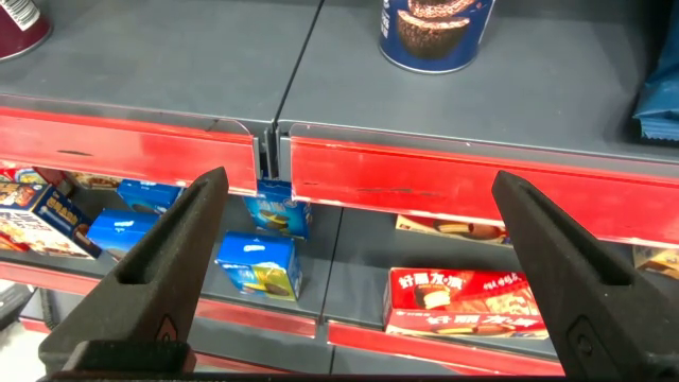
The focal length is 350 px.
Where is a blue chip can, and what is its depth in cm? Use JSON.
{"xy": [432, 28], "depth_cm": 19.9}
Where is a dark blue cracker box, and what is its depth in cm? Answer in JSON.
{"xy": [258, 260], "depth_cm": 47.7}
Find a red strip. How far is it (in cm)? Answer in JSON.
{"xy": [474, 361], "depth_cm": 52.7}
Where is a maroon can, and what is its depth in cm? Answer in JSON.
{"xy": [24, 24], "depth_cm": 24.8}
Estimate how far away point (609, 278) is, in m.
0.08
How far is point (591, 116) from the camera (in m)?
0.19
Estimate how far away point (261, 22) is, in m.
0.25
